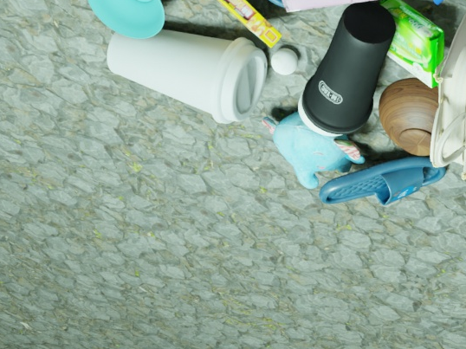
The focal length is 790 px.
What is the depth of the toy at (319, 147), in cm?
130.0
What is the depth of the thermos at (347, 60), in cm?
110.3
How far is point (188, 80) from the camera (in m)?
1.139
